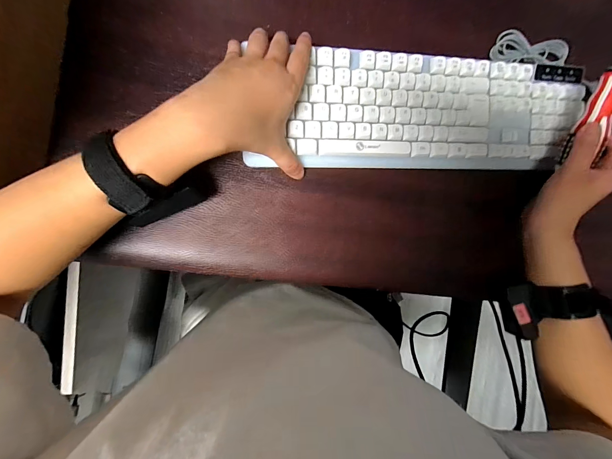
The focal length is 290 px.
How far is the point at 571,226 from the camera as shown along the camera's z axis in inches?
12.67

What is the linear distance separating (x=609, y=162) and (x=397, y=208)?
8.89 inches

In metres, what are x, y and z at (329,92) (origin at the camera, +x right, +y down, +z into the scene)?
(0.025, -0.147, 0.310)

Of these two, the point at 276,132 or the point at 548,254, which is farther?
the point at 548,254

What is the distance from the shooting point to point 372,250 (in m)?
0.366

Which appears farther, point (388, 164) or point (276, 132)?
point (388, 164)

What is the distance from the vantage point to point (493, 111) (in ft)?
1.135

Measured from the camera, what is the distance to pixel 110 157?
0.651 ft

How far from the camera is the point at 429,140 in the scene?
33.5cm

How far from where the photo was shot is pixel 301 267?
332mm

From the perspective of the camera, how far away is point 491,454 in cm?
18.4

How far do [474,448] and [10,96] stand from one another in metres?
0.421

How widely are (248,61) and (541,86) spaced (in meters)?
0.358

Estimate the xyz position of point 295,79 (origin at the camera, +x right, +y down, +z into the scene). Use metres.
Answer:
(-0.010, -0.139, 0.267)

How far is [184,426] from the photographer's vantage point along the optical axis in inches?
6.61

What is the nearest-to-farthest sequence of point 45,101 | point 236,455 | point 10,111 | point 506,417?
1. point 236,455
2. point 10,111
3. point 45,101
4. point 506,417

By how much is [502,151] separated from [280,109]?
279 millimetres

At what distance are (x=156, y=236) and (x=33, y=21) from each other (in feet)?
0.672

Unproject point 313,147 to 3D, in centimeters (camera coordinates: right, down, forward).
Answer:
(0.7, -9.0, 31.4)

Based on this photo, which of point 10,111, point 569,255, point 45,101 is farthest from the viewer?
point 569,255

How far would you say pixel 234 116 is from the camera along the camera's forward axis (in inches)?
8.86

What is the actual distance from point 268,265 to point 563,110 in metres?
0.414

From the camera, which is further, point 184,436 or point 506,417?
point 506,417
